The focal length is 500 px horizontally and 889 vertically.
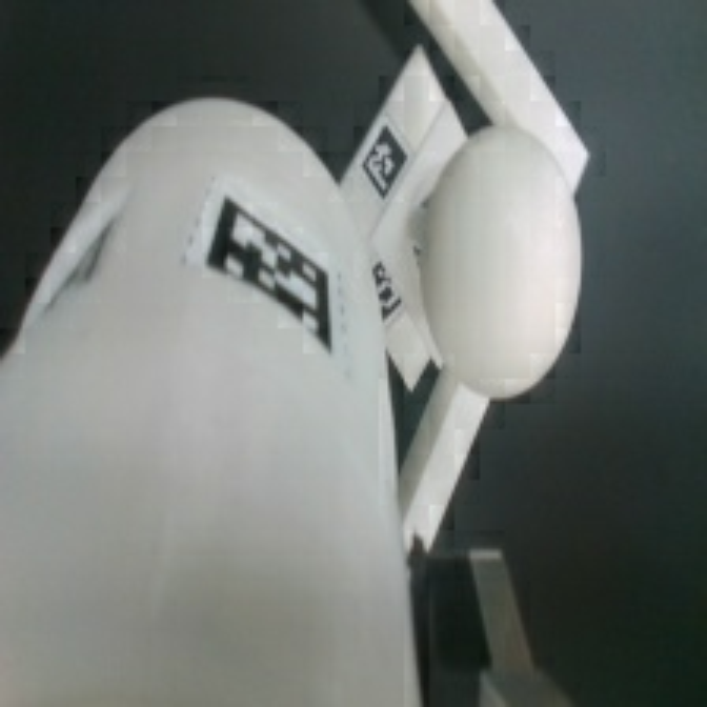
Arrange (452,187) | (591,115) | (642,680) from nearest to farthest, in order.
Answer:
(452,187) < (591,115) < (642,680)

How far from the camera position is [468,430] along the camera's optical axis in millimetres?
305

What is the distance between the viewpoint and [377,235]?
10.05 inches

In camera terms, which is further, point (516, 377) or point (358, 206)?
point (358, 206)

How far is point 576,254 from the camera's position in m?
0.183

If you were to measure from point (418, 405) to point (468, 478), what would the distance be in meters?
0.046

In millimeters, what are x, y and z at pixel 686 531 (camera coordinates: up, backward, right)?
(-77, -369, 242)

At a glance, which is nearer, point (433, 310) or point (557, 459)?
point (433, 310)

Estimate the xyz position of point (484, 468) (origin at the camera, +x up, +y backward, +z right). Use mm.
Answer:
(-46, -337, 85)

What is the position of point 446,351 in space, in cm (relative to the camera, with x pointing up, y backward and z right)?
(-0.1, -19.4, 3.4)

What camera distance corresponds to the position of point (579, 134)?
326 mm

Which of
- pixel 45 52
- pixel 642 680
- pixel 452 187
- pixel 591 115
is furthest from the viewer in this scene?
pixel 642 680

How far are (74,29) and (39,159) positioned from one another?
44 millimetres

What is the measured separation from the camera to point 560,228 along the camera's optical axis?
17.8 cm

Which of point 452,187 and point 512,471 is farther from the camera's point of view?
point 512,471

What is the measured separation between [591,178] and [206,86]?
0.804ft

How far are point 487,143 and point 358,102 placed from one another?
0.430ft

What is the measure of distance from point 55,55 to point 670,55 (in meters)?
0.376

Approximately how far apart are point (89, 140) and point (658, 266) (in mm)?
362

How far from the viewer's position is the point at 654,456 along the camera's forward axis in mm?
358

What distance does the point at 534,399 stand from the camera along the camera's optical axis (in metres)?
0.338

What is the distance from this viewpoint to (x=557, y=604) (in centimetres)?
35.7

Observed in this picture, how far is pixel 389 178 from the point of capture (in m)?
0.302
